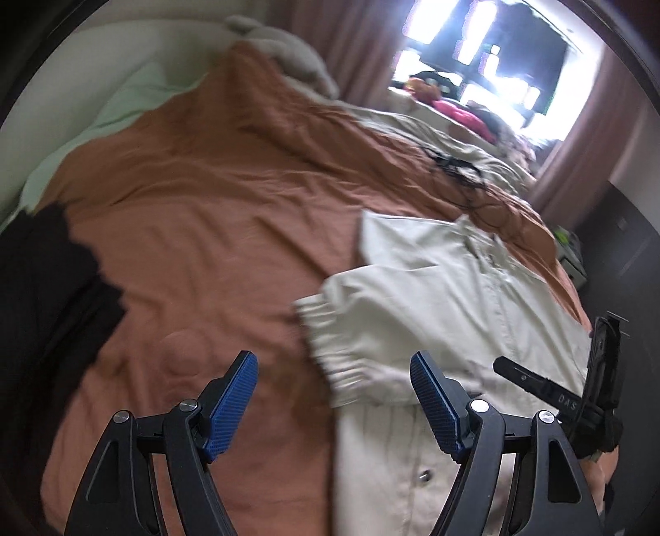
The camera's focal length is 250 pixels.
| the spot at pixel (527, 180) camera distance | 1327 mm |
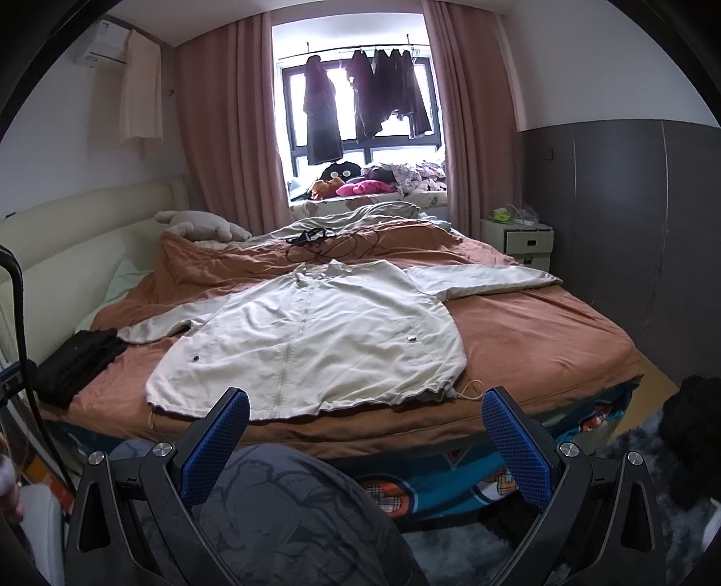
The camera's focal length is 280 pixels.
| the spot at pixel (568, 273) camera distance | 1546 mm |
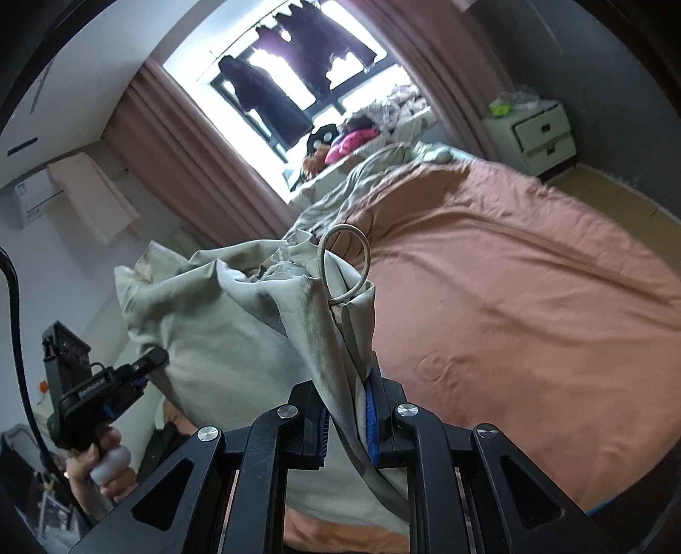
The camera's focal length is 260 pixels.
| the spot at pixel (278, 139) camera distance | 1849 mm |
